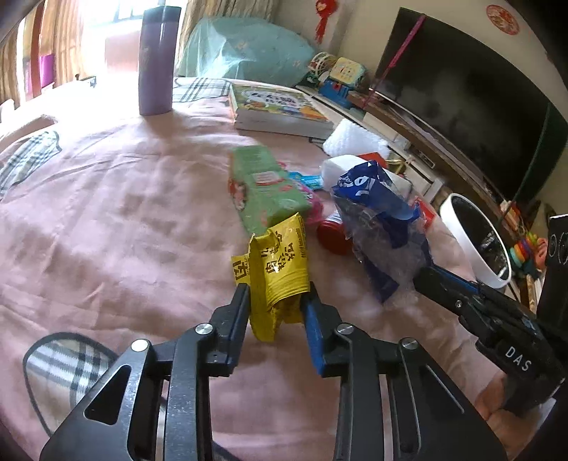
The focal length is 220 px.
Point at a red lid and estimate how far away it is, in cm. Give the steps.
Pixel: (330, 234)
Opposite edges: (324, 220), (342, 255)
Apparent span = √((342 - 324)² + (255 - 220)²) = 39 px
Physical span ≈ 3.4 cm
Distance from the camera = focal length · physical span / apparent span = 220 · 3.4 / 39 = 19.2 cm
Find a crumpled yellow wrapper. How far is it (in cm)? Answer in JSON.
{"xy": [280, 266], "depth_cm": 11.3}
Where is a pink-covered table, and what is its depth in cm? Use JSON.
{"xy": [117, 198], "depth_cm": 16.4}
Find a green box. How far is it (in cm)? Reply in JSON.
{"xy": [262, 188], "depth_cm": 14.8}
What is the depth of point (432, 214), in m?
0.191
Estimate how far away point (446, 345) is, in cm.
13.9
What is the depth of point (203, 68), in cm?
130.2
